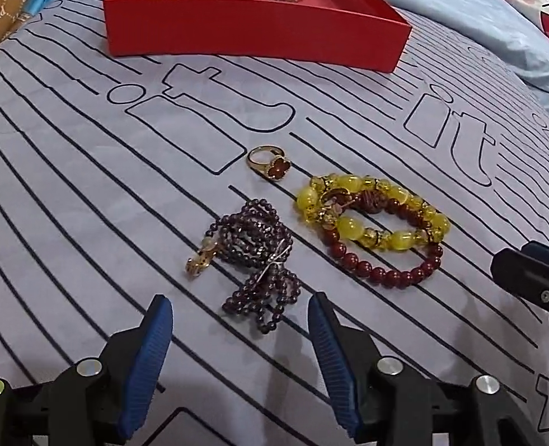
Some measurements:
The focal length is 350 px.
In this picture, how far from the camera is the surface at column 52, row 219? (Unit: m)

0.141 metres

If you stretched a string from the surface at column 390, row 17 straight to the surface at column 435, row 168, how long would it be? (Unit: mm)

153 millimetres

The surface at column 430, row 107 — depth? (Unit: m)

0.257 metres

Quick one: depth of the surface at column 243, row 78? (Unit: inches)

8.9 inches

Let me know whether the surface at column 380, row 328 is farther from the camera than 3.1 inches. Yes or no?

yes

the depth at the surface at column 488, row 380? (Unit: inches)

2.7 inches

